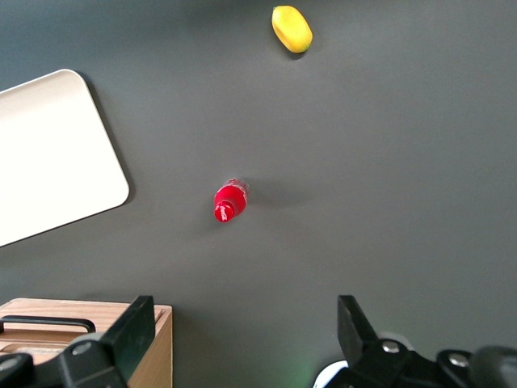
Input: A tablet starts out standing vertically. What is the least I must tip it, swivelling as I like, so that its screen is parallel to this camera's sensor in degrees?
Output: 81
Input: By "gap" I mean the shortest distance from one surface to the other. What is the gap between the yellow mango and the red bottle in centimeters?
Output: 24.3
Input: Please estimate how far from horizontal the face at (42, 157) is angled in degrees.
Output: 1
